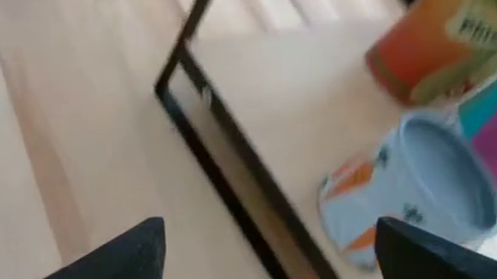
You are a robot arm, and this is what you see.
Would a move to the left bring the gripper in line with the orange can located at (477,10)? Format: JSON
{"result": false}
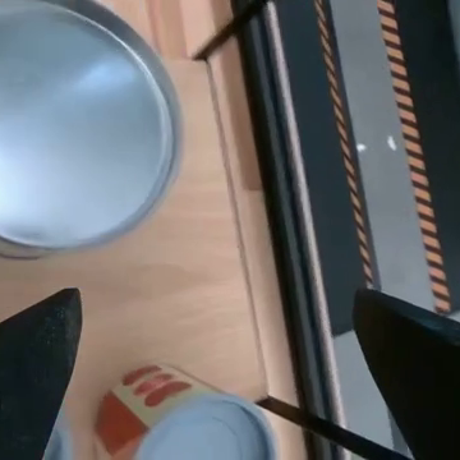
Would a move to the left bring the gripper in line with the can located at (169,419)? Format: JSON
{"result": true}
